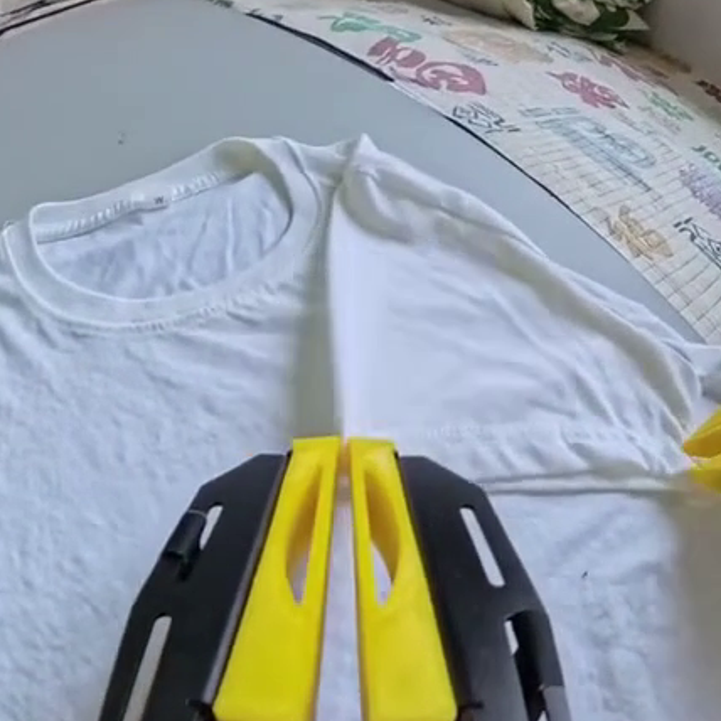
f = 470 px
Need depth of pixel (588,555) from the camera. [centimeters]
20.7
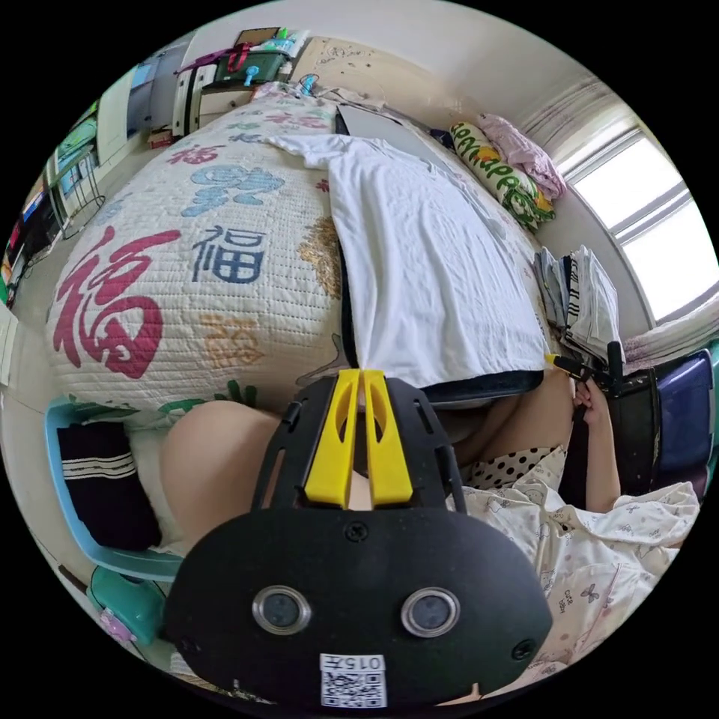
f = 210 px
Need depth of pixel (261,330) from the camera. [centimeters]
21.3
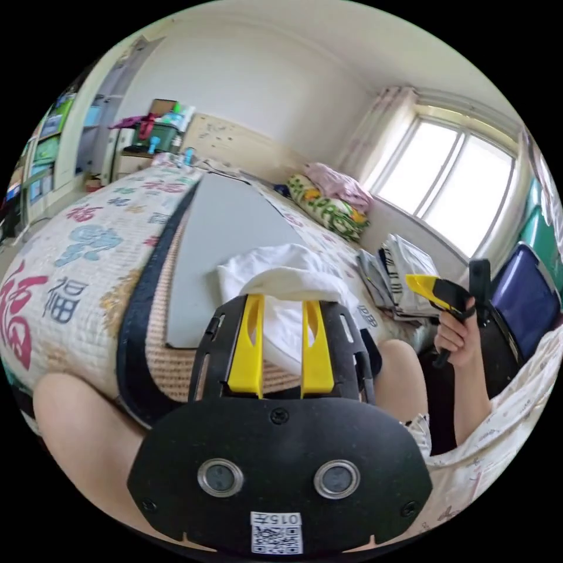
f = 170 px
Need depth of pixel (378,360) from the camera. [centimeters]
40.5
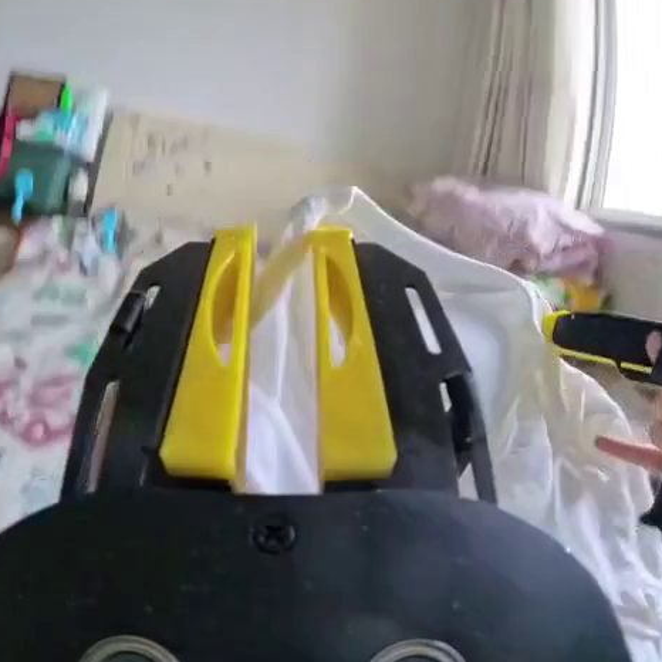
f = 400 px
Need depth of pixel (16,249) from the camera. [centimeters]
133.8
